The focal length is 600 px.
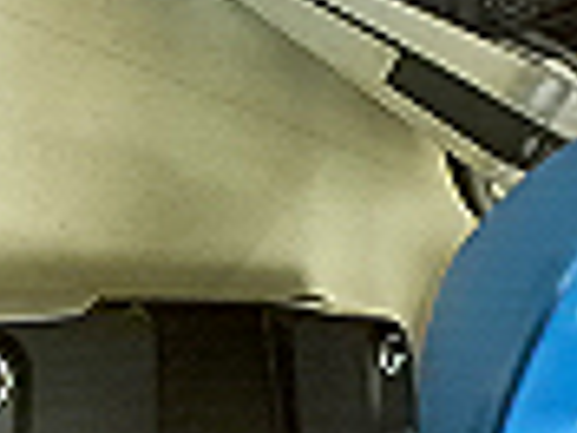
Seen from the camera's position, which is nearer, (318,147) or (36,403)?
(36,403)

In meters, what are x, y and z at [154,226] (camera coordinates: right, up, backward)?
(-0.212, -0.015, -0.955)

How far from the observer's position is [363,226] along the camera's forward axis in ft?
4.054

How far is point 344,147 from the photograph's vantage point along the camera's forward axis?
1.227 m

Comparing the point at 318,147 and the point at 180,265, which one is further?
the point at 318,147

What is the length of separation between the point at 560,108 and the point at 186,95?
0.723 metres

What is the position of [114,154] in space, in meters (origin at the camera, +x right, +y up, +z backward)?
(-0.267, 0.097, -0.929)

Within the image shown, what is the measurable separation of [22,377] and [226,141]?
57.9 cm

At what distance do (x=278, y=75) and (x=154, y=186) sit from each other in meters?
0.348

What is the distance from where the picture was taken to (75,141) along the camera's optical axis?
0.894m

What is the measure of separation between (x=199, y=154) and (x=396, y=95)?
1.961 ft

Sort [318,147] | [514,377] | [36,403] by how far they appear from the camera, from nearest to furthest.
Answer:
[514,377] < [36,403] < [318,147]

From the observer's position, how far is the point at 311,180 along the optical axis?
3.814ft

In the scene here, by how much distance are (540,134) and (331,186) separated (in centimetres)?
82.3

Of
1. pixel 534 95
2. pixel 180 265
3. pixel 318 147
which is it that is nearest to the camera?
pixel 534 95

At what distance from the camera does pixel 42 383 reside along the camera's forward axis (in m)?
0.572

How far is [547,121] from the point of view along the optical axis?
0.394 meters

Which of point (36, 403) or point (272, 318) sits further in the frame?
point (272, 318)

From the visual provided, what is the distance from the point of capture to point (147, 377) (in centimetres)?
62.7

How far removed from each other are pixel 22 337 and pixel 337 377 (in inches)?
15.46

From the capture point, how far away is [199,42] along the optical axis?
104.0cm

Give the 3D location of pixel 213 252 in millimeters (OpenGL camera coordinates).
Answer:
(-126, -61, -1014)

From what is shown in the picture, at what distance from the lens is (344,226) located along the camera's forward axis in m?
1.203
